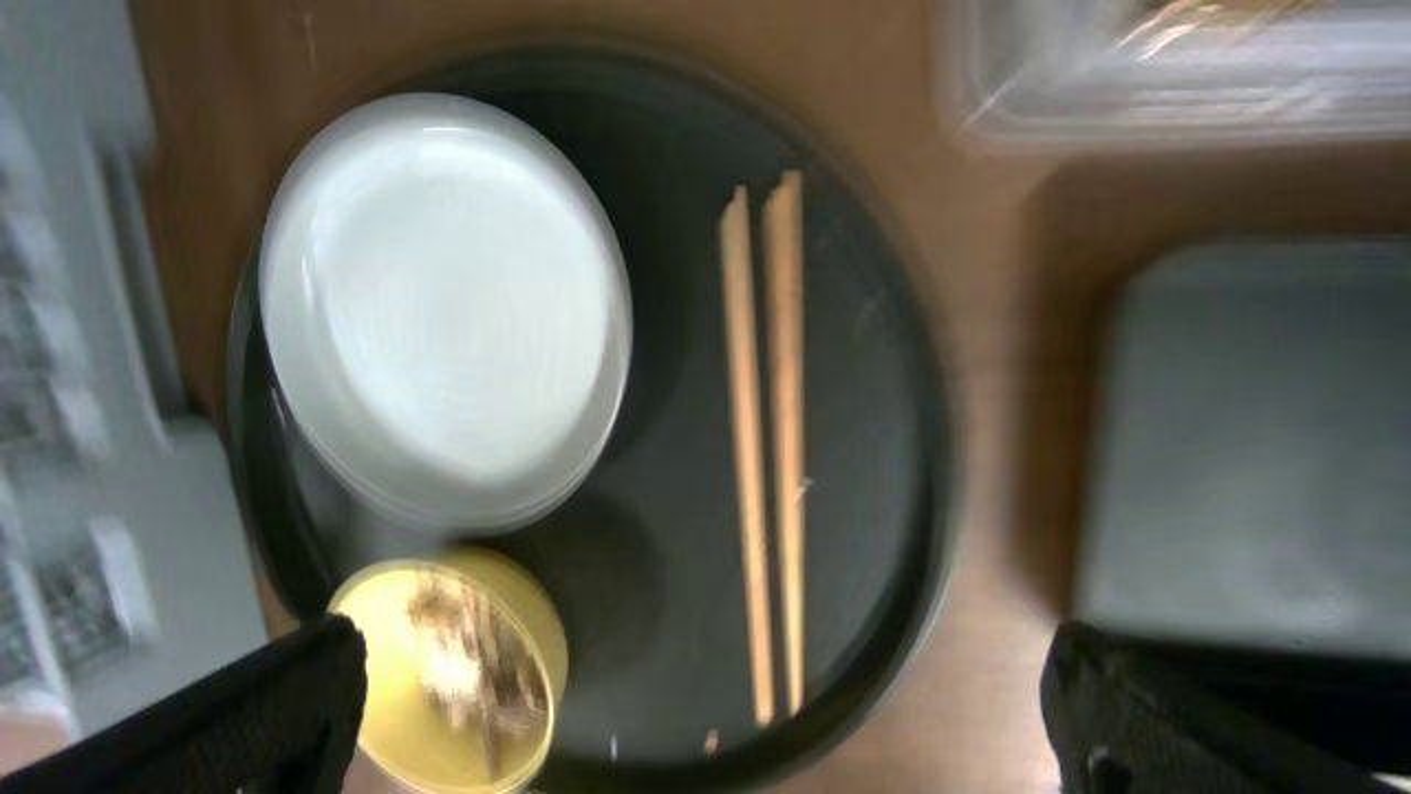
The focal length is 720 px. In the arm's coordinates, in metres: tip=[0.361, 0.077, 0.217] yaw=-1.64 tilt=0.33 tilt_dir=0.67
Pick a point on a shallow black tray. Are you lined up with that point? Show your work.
Shallow black tray: at (664, 140)
Where the gripper would land: (817, 381)
Offset right in the picture ~ -0.068 m
Offset up in the picture ~ 0.101 m
Picture right, in the arm's axes = (cos(yaw), sin(yaw)) = (cos(-1.64), sin(-1.64)) = (-0.069, -0.998)
Picture up, in the arm's axes = (-sin(yaw), cos(yaw)) = (0.998, -0.069)
Move = offset right * picture right + offset up * picture up = -0.068 * (-0.069, -0.998) + 0.101 * (0.998, -0.069) = (0.105, 0.061) m
Goal = tip + move = (0.361, 0.077) + (0.105, 0.061) = (0.466, 0.138) m
Length of the move = sqrt(0.105**2 + 0.061**2) = 0.121 m
Lined up (within 0.02 m)? 0.121 >= 0.02, so no
